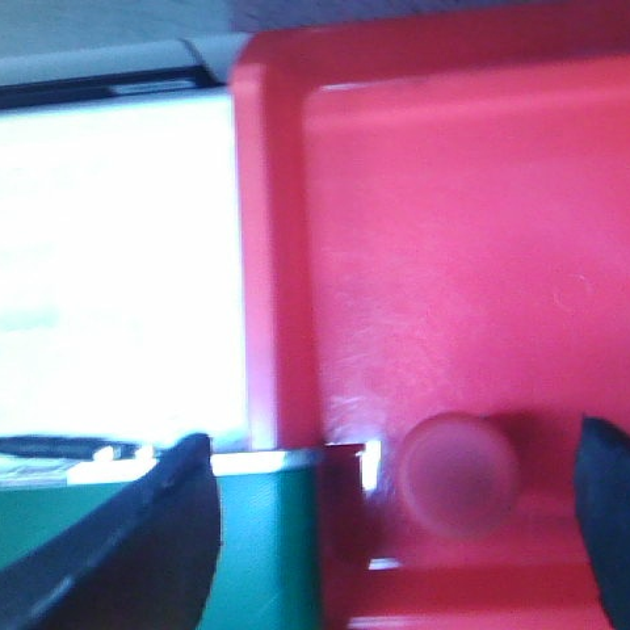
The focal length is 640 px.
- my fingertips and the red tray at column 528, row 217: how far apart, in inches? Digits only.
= 7.4
